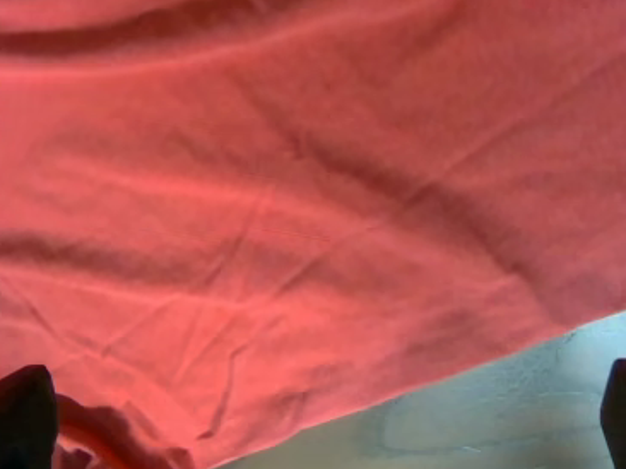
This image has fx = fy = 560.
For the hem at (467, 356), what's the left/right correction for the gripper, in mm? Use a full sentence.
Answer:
Laterally, the hem at (467, 356) lies away from the gripper tips by 61 millimetres right.
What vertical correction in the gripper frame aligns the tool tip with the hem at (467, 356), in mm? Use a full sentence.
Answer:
The up/down offset of the hem at (467, 356) from the tool axis, in the gripper's own frame, is 89 millimetres down.
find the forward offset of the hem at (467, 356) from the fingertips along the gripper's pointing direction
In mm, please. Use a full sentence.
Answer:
The forward distance from the fingertips along the tool axis to the hem at (467, 356) is 120 millimetres.
